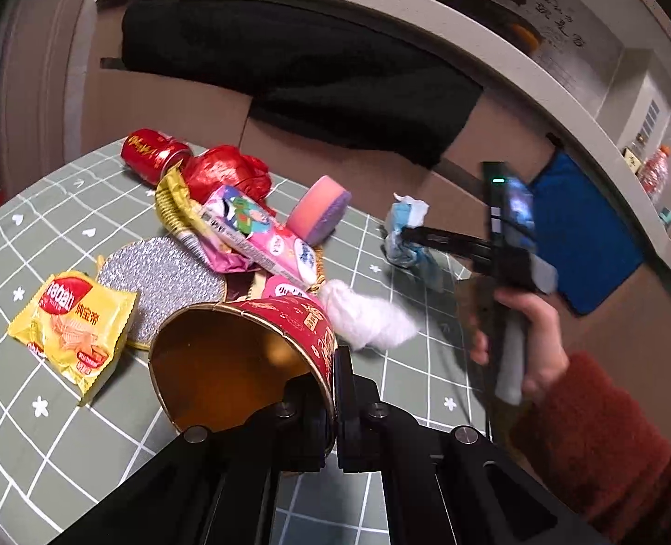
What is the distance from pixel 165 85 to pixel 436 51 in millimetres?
451

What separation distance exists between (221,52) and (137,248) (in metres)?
0.339

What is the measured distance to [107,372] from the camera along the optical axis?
118 mm

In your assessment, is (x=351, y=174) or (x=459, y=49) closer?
(x=459, y=49)

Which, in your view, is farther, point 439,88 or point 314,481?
point 439,88

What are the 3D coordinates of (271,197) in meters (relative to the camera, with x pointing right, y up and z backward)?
(-0.084, 0.099, -0.362)

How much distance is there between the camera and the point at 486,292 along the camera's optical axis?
23.8cm

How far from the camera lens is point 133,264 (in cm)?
17.9

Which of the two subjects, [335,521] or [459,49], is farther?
[459,49]

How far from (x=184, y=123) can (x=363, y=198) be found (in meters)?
0.347

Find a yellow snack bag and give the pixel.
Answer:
(73, 331)

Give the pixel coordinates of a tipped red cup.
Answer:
(243, 359)

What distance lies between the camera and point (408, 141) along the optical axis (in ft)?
1.153

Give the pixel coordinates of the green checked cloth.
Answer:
[11,252]

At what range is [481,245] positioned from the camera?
0.215m

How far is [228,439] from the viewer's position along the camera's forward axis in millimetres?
68

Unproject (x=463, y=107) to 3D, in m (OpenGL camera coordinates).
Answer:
(0.172, 0.221, -0.308)

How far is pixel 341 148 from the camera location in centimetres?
39.7

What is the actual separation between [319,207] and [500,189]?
0.535ft

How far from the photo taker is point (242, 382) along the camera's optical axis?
0.436 ft
